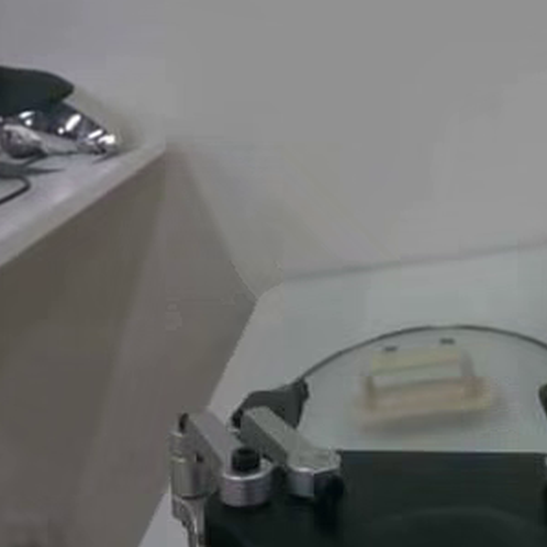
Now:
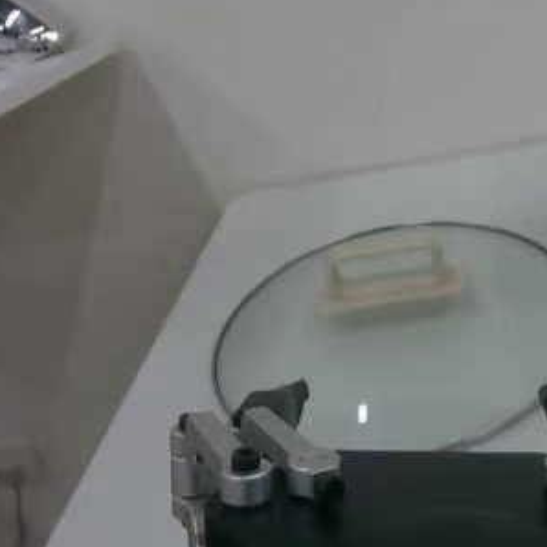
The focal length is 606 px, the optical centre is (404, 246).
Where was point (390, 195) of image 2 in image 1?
[418, 293]
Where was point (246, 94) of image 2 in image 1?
[284, 192]
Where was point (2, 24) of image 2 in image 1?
[63, 128]
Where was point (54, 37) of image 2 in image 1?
[111, 140]
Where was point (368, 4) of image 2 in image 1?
[402, 113]
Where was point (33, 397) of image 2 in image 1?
[57, 473]
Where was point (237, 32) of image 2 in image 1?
[279, 135]
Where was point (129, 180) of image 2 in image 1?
[168, 268]
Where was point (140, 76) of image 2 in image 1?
[186, 173]
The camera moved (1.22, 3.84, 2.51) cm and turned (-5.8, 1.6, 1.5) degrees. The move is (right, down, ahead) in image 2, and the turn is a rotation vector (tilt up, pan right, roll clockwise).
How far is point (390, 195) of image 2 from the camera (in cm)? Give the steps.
Match in image 1: (418, 293)
Lens distortion: small
Without the rotation = (418, 293) rotated by (5.8, -1.6, -1.5) degrees = (401, 231)
Parallax in y = 231 - 195 = 36 px
Pixels from centre = 231 - 246 = -15 px
Depth = (focal length * move down - pixels from centre * move ahead) / parallax = (606 * 3.84 - (-15) * 2.51) / 36 = (2327.04 - (-37.65)) / 36 = 2364.69 / 36 = 65.7 cm
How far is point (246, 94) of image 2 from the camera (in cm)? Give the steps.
Match in image 1: (284, 192)
Lens distortion: small
Without the rotation = (284, 192) rotated by (5.8, -1.6, -1.5) degrees = (262, 132)
Parallax in y = 132 - 94 = 38 px
Pixels from centre = 132 - 246 = -114 px
Depth = (focal length * move down - pixels from centre * move ahead) / parallax = (606 * 3.84 - (-114) * 2.51) / 38 = (2327.04 - (-286.14)) / 38 = 2613.18 / 38 = 68.8 cm
